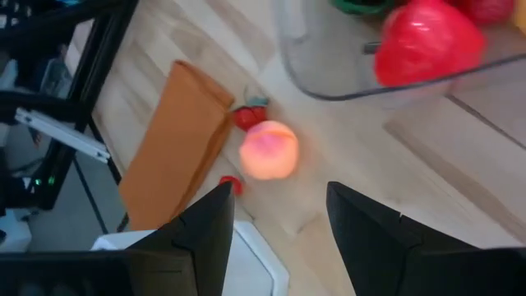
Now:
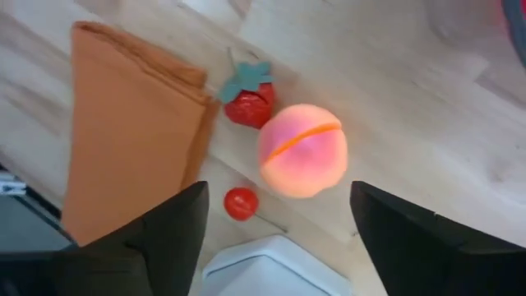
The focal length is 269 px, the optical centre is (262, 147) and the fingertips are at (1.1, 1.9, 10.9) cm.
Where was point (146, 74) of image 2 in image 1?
[201, 92]
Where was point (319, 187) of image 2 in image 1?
[268, 171]
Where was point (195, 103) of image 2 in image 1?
[221, 112]
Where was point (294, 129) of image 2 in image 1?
[261, 128]
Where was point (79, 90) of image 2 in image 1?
[164, 97]
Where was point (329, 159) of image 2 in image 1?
[277, 153]
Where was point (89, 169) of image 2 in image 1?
[149, 149]
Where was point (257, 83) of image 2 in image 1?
[255, 105]
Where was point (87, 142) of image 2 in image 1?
[155, 129]
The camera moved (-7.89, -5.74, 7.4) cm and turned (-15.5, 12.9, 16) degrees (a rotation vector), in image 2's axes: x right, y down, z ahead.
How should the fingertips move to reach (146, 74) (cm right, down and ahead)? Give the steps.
Same point in image 1: (201, 92)
Lens distortion: small
With the camera's turn undone = (201, 92) rotated by (15.5, -12.9, -16) degrees = (96, 34)
Parallax in x = 96 - 146 = -50 px
Pixels from centre = 96 - 262 = -166 px
Depth = (focal length * move right - pixels from centre * move ahead) / parallax = (269 * (-7.89) - (-166) * 7.4) / (-50) = (-2122.41 - (-1228.4)) / (-50) = -894.01 / (-50) = 17.9 cm
Right of the camera = (x - centre x) * depth / focal length = (146 - 262) * 17.9 / 269 = -7.7 cm
Down from the camera = (y - centre y) * depth / focal length = (74 - 147) * 17.9 / 269 = -4.9 cm
From the fingertips = (right, down, depth) - fingertips = (-7.7, -4.9, 17.9) - (1.1, 1.9, 10.9) = (-8.8, -6.8, 7.0) cm
Would the fingertips close on that exact spot? no
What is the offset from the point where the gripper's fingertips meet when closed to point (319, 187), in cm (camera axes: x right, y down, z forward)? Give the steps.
Same point in image 1: (268, 171)
Lens distortion: small
With the camera's turn undone = (268, 171) rotated by (15.5, -12.9, -16) degrees = (203, 104)
Parallax in x = 203 - 319 = -116 px
Pixels from centre = 203 - 262 = -59 px
Depth = (focal length * move right - pixels from centre * move ahead) / parallax = (269 * (-7.89) - (-59) * 7.4) / (-116) = (-2122.41 - (-436.6)) / (-116) = -1685.81 / (-116) = 14.5 cm
Right of the camera = (x - centre x) * depth / focal length = (319 - 262) * 14.5 / 269 = 3.1 cm
Down from the camera = (y - centre y) * depth / focal length = (187 - 147) * 14.5 / 269 = 2.2 cm
From the fingertips = (right, down, depth) - fingertips = (3.1, 2.2, 14.5) - (1.1, 1.9, 10.9) = (2.0, 0.3, 3.6) cm
Would the fingertips close on that exact spot? no
